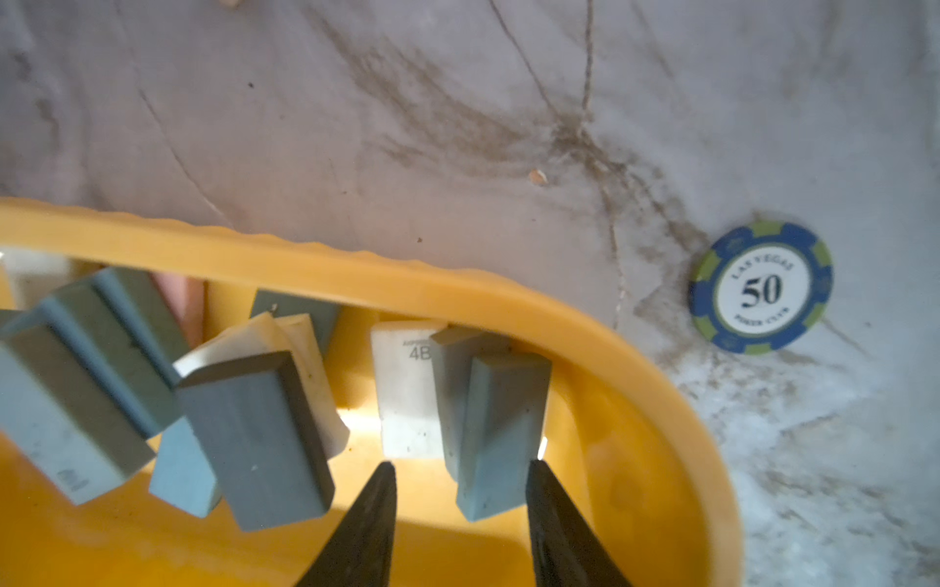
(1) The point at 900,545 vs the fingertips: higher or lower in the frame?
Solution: lower
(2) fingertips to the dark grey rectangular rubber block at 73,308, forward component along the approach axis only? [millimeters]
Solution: 13 mm
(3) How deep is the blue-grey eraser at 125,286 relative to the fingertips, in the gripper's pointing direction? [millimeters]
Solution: 23 mm
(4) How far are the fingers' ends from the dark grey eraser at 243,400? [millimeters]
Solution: 62 mm
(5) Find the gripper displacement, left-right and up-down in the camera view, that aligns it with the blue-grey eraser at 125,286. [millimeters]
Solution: 99 mm to the left / 47 mm up
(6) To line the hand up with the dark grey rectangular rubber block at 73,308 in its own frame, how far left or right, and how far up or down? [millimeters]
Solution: 104 mm to the left / 45 mm up
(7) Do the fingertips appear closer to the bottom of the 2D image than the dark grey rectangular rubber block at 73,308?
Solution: yes
